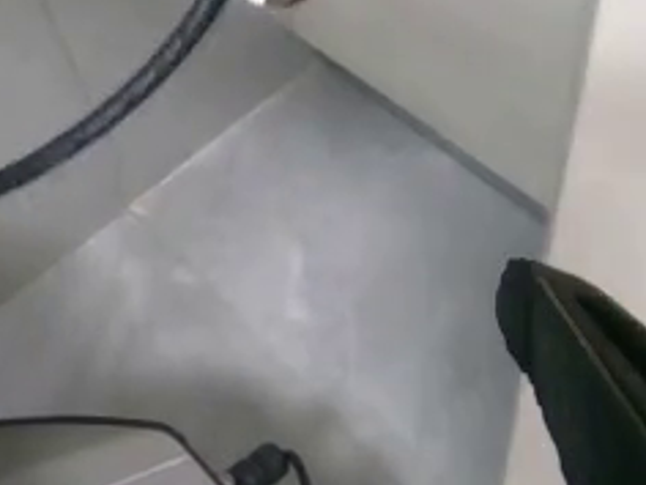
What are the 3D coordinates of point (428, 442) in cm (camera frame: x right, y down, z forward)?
(9.0, 17.8, 83.0)

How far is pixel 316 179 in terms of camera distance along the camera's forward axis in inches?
39.52

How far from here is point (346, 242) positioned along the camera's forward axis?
0.955 m

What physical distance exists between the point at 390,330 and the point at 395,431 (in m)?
0.105

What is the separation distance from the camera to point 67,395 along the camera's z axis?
2.830 ft

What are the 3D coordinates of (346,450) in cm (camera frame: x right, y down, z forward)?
(1.9, 18.7, 82.5)

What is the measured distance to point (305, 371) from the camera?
0.872 meters

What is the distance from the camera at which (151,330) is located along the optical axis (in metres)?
0.902

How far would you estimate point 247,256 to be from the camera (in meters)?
0.952

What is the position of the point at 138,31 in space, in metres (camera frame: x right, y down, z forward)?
(-0.175, -0.201, 0.851)

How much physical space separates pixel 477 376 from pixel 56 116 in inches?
18.14

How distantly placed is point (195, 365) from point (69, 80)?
301 millimetres

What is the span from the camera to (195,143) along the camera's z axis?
100.8 cm

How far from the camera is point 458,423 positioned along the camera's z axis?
840 millimetres

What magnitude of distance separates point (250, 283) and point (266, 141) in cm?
18.5

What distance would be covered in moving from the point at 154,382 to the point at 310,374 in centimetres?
15.1

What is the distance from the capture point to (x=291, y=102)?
1068 mm

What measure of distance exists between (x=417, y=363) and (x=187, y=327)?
8.81 inches
